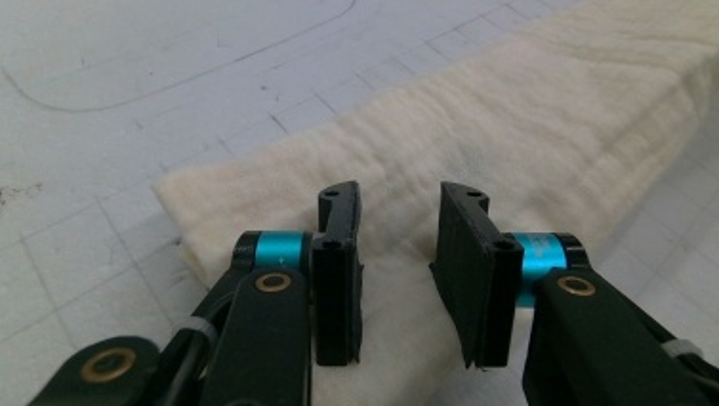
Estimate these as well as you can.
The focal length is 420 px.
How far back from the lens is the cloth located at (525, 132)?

Roughly 14.5 cm.

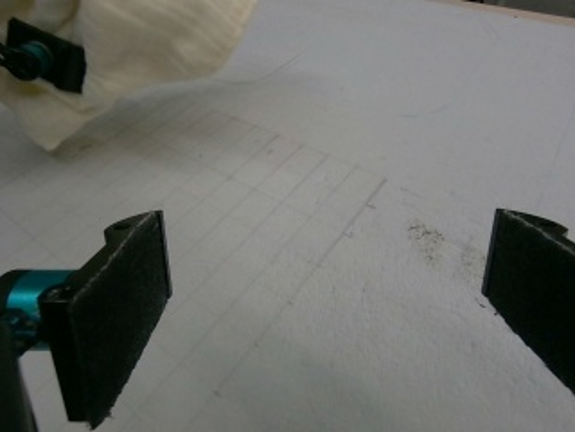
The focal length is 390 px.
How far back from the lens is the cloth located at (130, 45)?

Roughly 21.1 cm.

